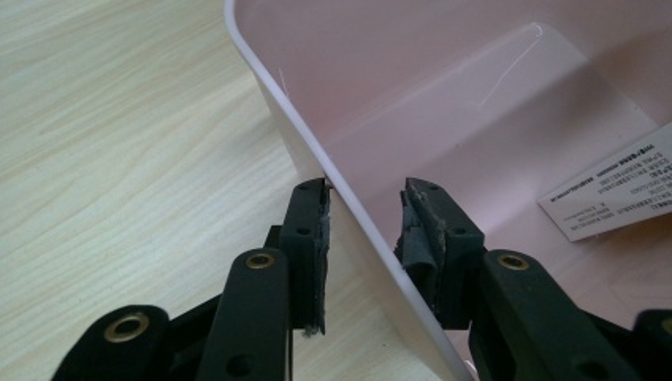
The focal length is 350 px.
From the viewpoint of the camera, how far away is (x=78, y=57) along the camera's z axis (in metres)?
0.254

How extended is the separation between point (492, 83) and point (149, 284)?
0.822ft

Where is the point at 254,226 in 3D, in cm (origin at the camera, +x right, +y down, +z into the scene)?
(-4.9, 2.1, 20.8)

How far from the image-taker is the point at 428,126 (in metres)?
0.222

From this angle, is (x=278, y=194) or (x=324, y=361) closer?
(x=324, y=361)

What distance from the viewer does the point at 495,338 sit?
0.222 ft

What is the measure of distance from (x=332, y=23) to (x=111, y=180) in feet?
0.563

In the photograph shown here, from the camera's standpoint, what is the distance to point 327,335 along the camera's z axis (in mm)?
188

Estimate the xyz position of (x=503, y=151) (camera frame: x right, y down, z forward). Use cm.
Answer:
(10.5, -2.5, 21.5)

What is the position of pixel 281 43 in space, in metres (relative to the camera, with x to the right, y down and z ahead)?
(-0.024, -0.064, 0.149)

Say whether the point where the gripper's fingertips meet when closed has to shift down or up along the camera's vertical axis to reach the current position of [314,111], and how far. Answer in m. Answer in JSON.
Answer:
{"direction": "up", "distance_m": 0.055}

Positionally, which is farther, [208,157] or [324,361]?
[208,157]

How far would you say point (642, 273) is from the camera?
0.191 metres

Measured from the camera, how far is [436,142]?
21.8 centimetres

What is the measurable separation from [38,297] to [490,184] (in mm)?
277

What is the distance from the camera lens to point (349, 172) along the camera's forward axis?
0.703ft

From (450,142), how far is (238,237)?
144 mm

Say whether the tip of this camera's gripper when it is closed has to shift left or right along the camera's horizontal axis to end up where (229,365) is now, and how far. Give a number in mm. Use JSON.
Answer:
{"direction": "left", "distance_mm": 25}

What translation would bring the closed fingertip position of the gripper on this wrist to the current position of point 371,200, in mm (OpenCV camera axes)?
(12, -1, 95)

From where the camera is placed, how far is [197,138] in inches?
9.01

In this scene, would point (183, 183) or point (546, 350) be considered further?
point (183, 183)

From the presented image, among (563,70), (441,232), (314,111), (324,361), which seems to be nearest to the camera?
(441,232)

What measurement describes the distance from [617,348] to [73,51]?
0.342 metres

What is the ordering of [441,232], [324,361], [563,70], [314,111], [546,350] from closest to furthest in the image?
[546,350] < [441,232] < [324,361] < [314,111] < [563,70]

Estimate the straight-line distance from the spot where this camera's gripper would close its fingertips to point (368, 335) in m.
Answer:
0.103

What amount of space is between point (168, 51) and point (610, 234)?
0.315 metres

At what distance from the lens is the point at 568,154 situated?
213 millimetres
